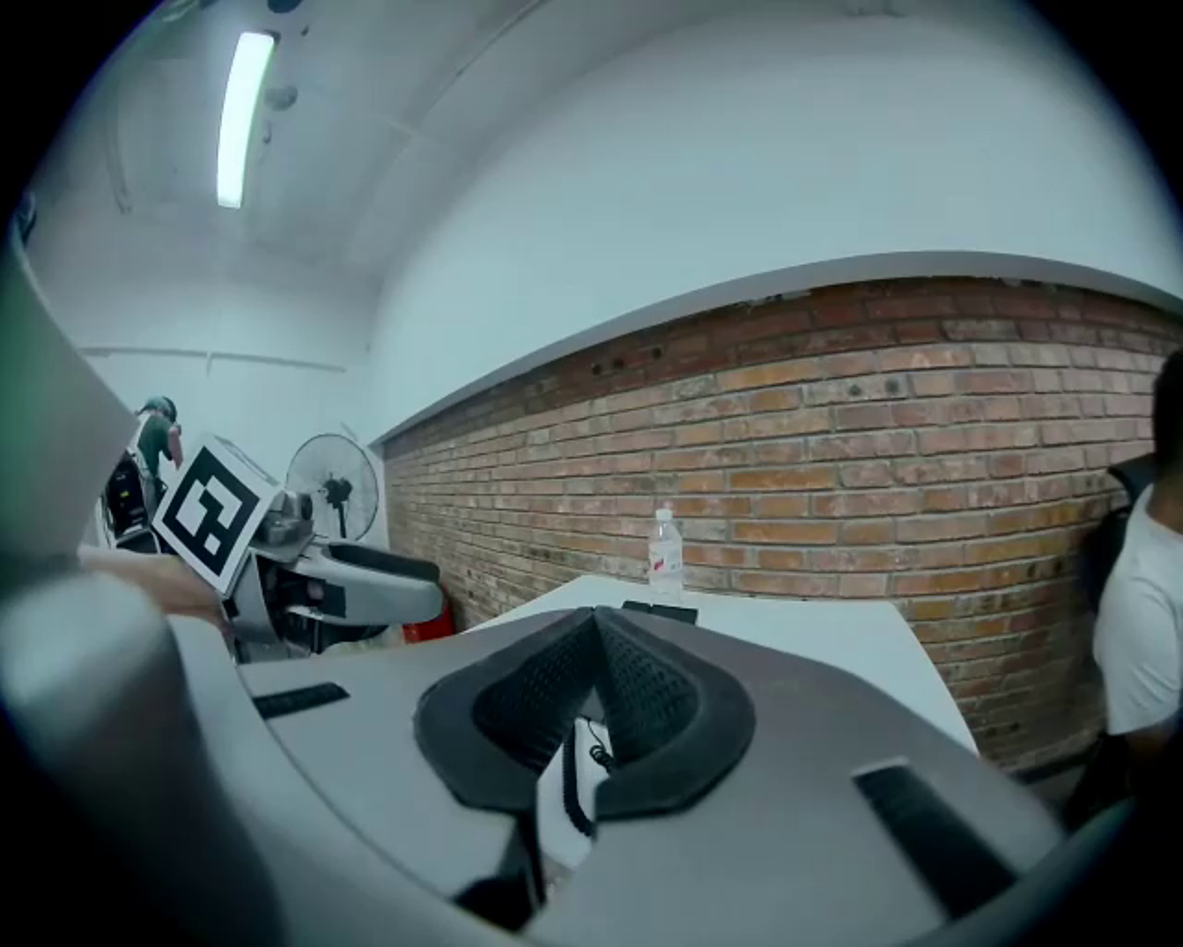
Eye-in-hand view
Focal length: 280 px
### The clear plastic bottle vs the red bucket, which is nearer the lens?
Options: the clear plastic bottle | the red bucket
the clear plastic bottle

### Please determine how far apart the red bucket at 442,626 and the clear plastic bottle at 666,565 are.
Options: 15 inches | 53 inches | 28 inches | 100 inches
53 inches

